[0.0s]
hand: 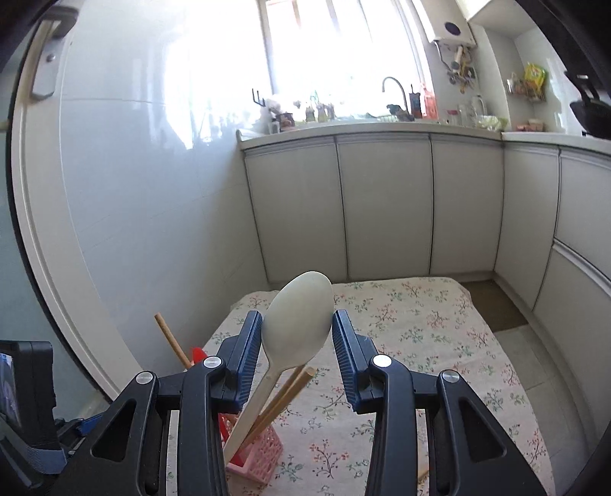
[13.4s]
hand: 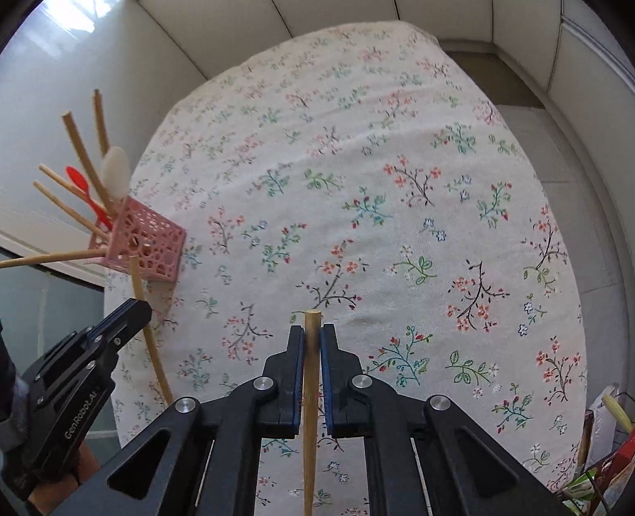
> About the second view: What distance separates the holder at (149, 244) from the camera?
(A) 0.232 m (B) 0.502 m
(A) 0.232 m
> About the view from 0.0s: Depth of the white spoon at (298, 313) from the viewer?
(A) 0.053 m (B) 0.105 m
(B) 0.105 m
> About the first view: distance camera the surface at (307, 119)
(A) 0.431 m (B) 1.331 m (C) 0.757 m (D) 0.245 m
(B) 1.331 m
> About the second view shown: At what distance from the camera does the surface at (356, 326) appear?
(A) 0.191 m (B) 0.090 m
(A) 0.191 m
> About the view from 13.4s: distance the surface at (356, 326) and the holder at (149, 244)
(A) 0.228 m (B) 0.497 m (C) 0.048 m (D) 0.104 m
(A) 0.228 m
